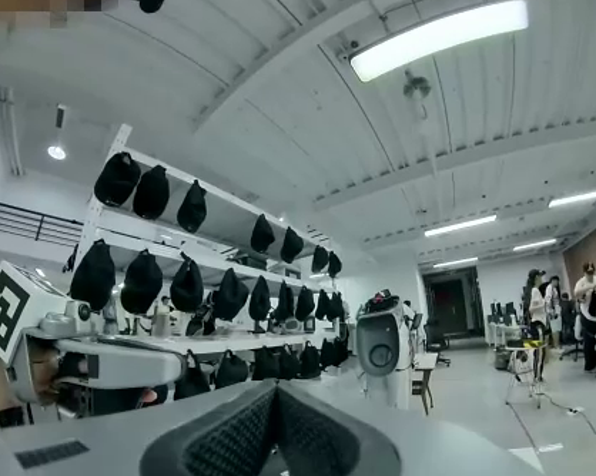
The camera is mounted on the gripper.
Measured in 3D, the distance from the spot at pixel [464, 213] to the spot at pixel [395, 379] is 3.68 m.
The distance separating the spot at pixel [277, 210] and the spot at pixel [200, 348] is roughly 2.50 m.
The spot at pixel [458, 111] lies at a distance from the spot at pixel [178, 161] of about 3.00 m.
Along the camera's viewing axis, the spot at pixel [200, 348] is 0.85 m out.
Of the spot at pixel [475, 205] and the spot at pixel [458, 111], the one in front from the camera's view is the spot at pixel [458, 111].
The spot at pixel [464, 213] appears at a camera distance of 3.56 m.
